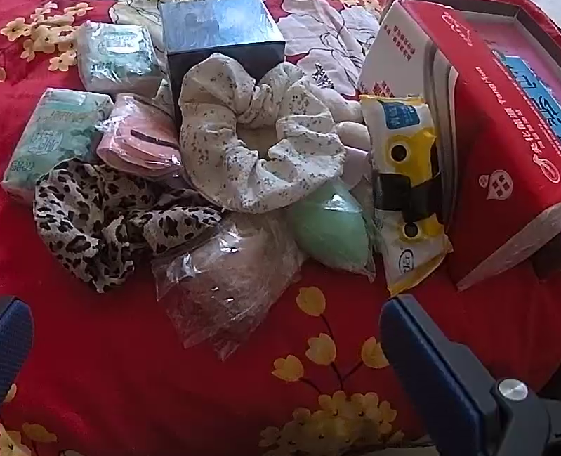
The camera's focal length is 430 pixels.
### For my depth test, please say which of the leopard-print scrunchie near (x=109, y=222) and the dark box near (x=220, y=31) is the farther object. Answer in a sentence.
Of the leopard-print scrunchie near (x=109, y=222) and the dark box near (x=220, y=31), the one farther from the camera is the dark box.

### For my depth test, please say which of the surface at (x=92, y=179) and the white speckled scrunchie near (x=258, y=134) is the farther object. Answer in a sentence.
Of the surface at (x=92, y=179) and the white speckled scrunchie near (x=258, y=134), the one farther from the camera is the white speckled scrunchie near (x=258, y=134).

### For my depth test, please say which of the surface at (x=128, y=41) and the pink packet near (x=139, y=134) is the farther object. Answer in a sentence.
Of the surface at (x=128, y=41) and the pink packet near (x=139, y=134), the one farther from the camera is the surface at (x=128, y=41).

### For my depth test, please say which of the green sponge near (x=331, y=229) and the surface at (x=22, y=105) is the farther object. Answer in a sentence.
Of the green sponge near (x=331, y=229) and the surface at (x=22, y=105), the one farther from the camera is the surface at (x=22, y=105).

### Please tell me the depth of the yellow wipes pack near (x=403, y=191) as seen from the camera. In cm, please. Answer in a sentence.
Measured from the camera, the yellow wipes pack near (x=403, y=191) is 22.3 centimetres away.

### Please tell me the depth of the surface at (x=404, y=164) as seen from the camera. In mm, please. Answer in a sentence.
The surface at (x=404, y=164) appears at a camera distance of 221 millimetres.

